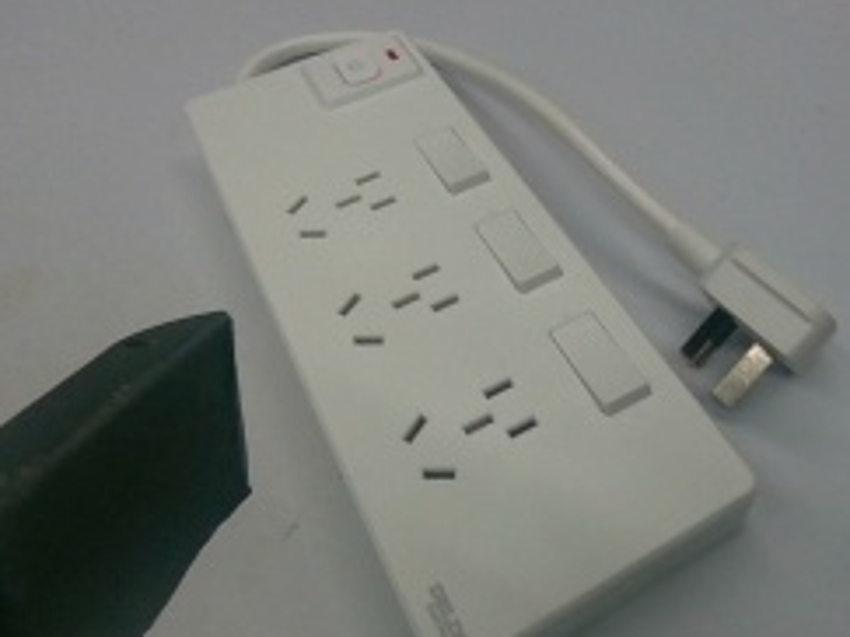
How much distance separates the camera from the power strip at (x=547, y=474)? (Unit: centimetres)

~17.9 centimetres

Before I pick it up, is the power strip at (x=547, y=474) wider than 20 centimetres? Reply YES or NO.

NO

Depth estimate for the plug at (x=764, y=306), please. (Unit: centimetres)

~20.3 centimetres

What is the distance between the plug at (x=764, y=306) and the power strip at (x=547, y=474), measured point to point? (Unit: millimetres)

~74 millimetres

